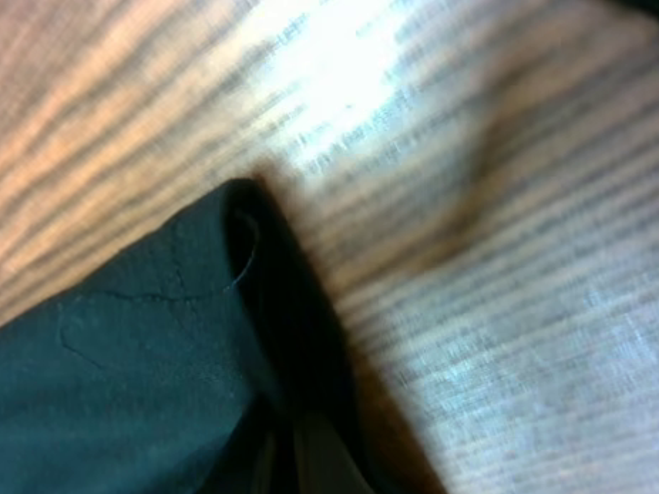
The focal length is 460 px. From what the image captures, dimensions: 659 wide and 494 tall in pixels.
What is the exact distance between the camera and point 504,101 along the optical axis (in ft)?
0.295

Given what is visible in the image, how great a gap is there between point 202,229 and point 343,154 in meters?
0.039

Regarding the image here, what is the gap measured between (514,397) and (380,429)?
0.035 meters

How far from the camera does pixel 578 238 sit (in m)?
0.096

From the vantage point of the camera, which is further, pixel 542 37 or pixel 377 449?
pixel 377 449

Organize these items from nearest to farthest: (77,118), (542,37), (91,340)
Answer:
(542,37)
(77,118)
(91,340)

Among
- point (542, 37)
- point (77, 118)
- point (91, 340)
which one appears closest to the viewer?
point (542, 37)

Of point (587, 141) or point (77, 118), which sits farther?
point (77, 118)

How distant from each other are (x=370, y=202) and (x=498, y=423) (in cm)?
6.4

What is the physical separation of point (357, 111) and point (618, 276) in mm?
62

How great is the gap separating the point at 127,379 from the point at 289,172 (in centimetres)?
8.3

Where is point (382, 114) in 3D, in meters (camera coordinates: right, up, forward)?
(0.010, 0.027, 0.095)

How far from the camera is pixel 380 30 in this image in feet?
0.293

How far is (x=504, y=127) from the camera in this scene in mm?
92

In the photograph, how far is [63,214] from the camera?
0.123 m

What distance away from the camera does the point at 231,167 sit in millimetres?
107

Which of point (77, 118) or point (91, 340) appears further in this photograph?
point (91, 340)

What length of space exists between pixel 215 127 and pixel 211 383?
0.229ft

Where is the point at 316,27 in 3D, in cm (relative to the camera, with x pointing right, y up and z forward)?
(-0.3, 4.3, 9.1)

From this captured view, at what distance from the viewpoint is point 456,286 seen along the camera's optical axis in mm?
106

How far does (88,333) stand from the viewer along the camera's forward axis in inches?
5.22

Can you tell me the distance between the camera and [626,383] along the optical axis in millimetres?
106

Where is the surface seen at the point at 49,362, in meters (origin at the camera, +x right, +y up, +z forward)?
(-0.092, -0.038, 0.142)
